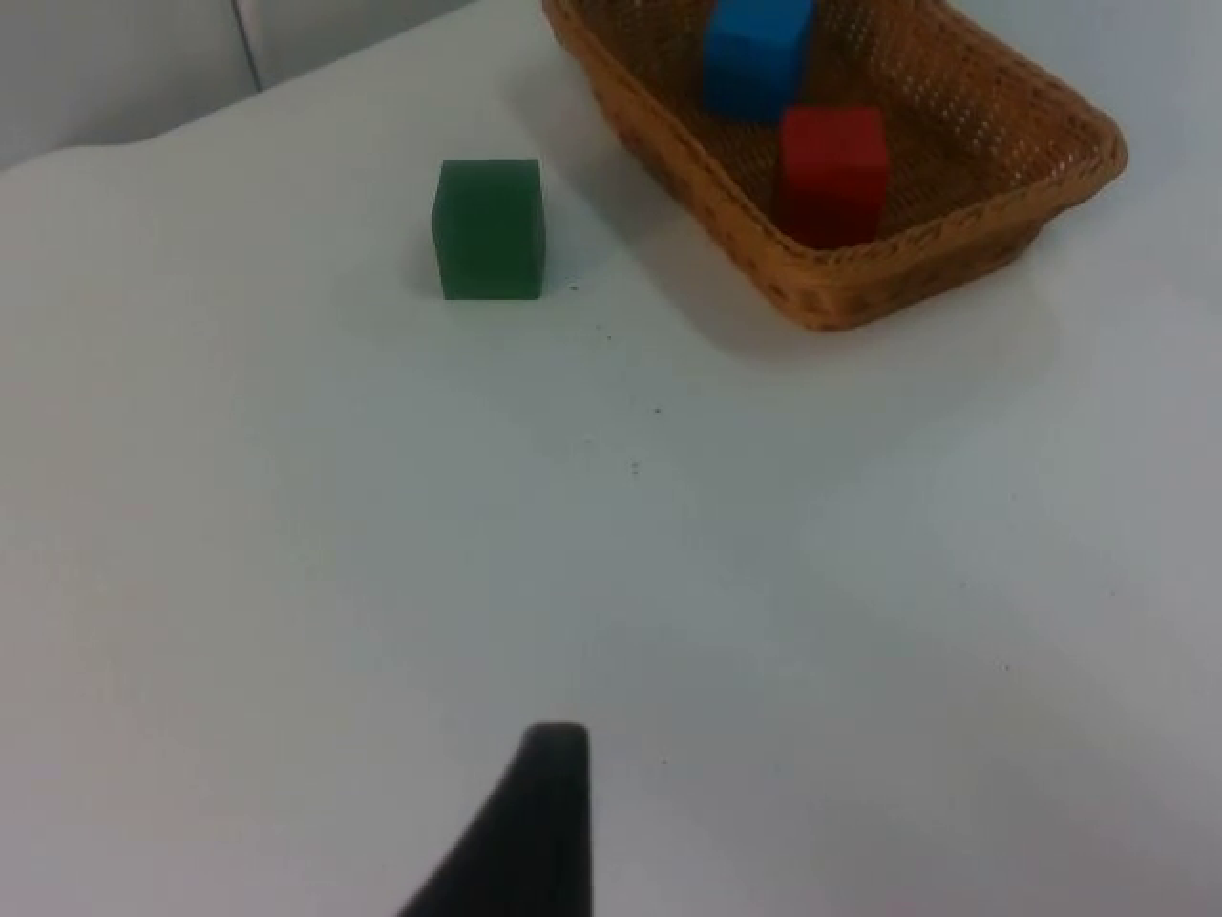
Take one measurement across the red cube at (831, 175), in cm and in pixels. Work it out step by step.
Physical size ≈ 5.1 cm
Edge pixels: (778, 174), (887, 178)
Size in pixels = √((887 - 778)² + (178 - 174)²) = 109 px
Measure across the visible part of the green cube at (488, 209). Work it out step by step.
Physical size ≈ 6.7 cm
Edge pixels: (488, 161), (488, 298)
Size in pixels = 298 - 161 = 137 px
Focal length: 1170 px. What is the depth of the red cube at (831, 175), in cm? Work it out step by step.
Distance = focal length · physical size / size in pixels = 1170 · 5.1 / 109 = 54.7 cm
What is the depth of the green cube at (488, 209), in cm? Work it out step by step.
Distance = focal length · physical size / size in pixels = 1170 · 6.7 / 137 = 57.2 cm
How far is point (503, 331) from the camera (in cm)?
57.9
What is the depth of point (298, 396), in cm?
55.4
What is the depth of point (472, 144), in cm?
68.2
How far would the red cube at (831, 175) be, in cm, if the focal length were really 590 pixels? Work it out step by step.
Distance = focal length · physical size / size in pixels = 590 · 5.1 / 109 = 27.6 cm
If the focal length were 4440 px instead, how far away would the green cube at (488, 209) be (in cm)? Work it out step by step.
Distance = focal length · physical size / size in pixels = 4440 · 6.7 / 137 = 217.1 cm
